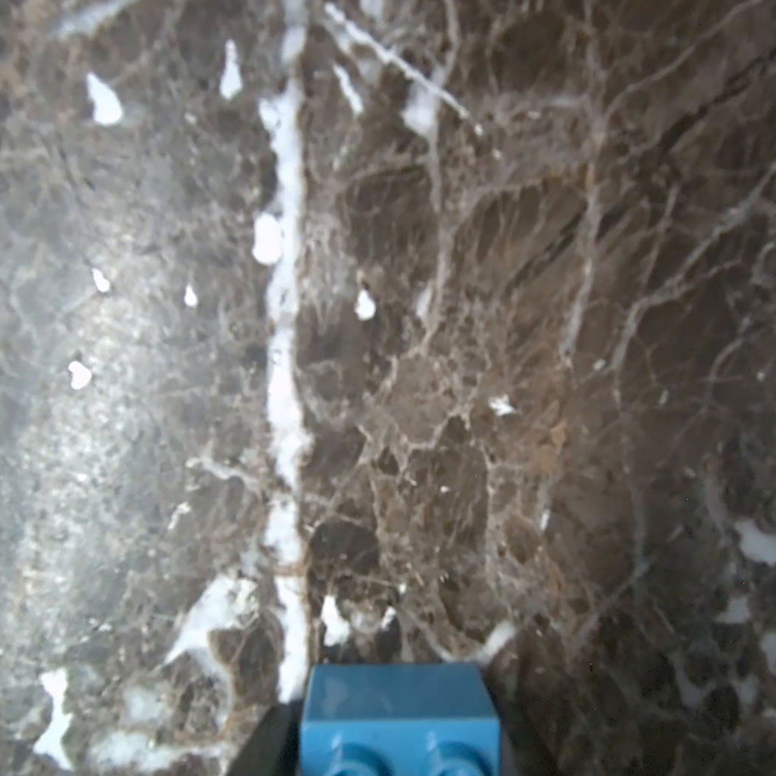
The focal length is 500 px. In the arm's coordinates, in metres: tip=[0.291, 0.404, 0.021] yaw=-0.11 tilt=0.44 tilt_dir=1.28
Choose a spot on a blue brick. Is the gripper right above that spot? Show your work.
Blue brick: pixel (399, 763)
Where the gripper would land: (386, 727)
Gap right in the image ≈ 0.000 m
Gap up in the image ≈ 0.005 m, after correcting for the viewing angle (in raw pixels, the point is below the landing spot)
Image right, in the arm's axes = (cos(yaw), sin(yaw)) = (cos(-0.11), sin(-0.11)) = (0.994, -0.110)
Image up, in the arm's axes = (-sin(yaw), cos(yaw)) = (0.110, 0.994)
Move = gap right × image right + gap up × image up = 0.000 × (0.994, -0.110) + 0.005 × (0.110, 0.994) = (0.001, 0.005) m
New position = tip + move = (0.291, 0.404) + (0.001, 0.005) = (0.292, 0.409) m
Distance to move = √(0.001² + 0.005²) = 0.005 m
Lined up (within 0.02 m)? 0.005 < 0.02, so yes
